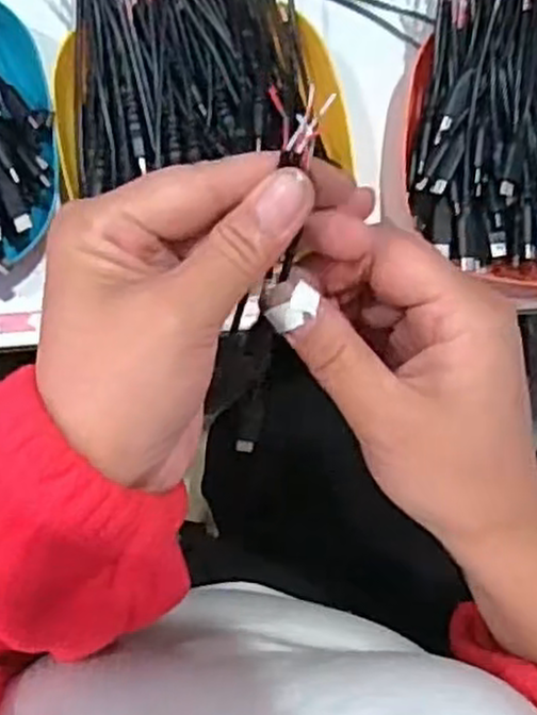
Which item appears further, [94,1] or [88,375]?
[94,1]

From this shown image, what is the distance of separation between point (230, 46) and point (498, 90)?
0.421 ft

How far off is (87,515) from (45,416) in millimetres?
33

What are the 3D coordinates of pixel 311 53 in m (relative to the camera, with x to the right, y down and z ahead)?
(0.019, -0.143, 0.413)

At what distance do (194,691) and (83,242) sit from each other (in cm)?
15.3

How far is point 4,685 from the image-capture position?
258mm

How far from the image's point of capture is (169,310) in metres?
0.233

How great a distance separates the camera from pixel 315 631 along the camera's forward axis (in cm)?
33.7

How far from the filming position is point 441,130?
0.411 m

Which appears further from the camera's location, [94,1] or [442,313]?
[94,1]

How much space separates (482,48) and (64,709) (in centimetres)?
34.9

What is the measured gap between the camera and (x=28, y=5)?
1.396 feet

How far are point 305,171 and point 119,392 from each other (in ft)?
0.279

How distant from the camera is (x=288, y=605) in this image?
367 millimetres

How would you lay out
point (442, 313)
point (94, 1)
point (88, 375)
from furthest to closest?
point (94, 1), point (442, 313), point (88, 375)

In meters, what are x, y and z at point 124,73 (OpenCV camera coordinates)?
(-0.067, -0.126, 0.382)

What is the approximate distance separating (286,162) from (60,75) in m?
0.188

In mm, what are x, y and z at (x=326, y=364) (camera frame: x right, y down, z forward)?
(19, 4, 273)

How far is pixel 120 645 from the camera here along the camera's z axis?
289mm

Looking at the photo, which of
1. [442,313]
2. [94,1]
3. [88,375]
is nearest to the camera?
[88,375]

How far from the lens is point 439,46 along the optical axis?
420mm

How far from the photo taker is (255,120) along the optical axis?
1.270ft
